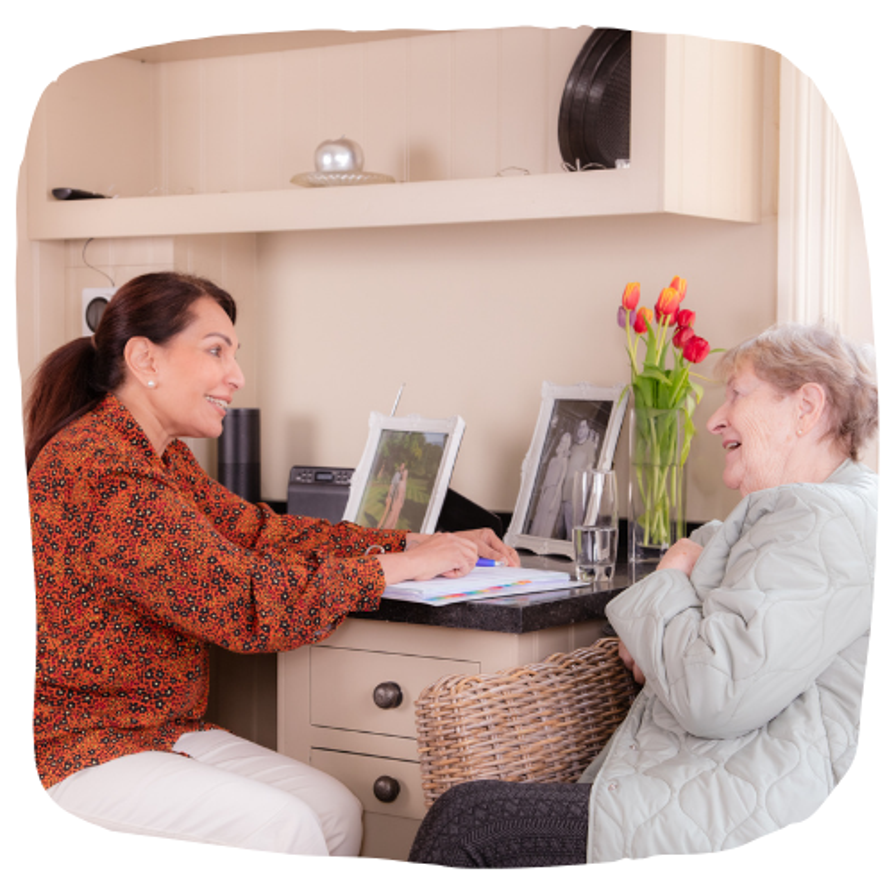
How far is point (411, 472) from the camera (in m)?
2.150
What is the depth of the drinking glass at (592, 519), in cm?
177.1
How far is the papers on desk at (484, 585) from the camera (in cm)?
161.7
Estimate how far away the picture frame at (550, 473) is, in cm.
210.9
